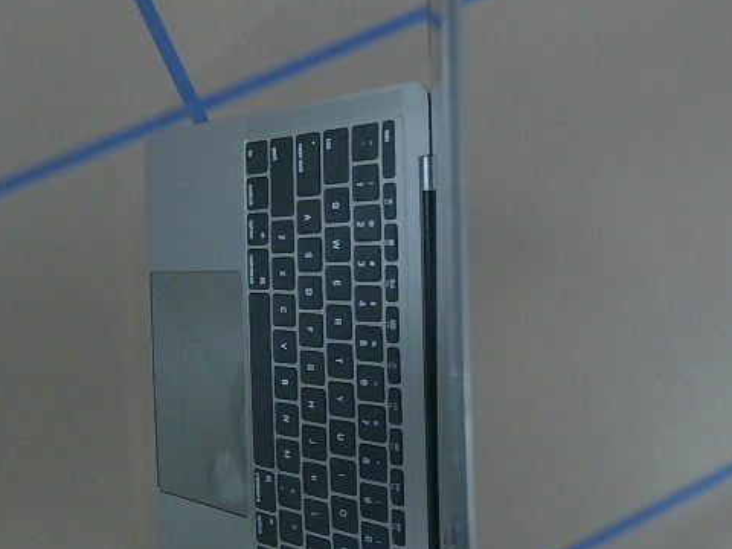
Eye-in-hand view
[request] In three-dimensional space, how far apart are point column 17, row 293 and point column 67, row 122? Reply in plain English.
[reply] In the real scene, point column 17, row 293 and point column 67, row 122 are separated by 11.5 centimeters, point to point.
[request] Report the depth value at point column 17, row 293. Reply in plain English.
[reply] In camera coordinates, point column 17, row 293 has a depth of 46.9 centimeters.
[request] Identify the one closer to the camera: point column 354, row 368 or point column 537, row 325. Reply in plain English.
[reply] Between point column 537, row 325 and point column 354, row 368, the nearer to the camera turns out to be point column 354, row 368.
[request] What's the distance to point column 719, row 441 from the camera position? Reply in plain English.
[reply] Point column 719, row 441 is at a depth of 49.3 centimeters.
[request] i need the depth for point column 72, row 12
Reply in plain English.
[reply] As far as I can tell, point column 72, row 12 is 47.0 centimeters from the camera.
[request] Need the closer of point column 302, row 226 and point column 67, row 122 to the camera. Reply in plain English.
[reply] Weighing point column 302, row 226 against point column 67, row 122 for camera distance, the nearer is point column 302, row 226.
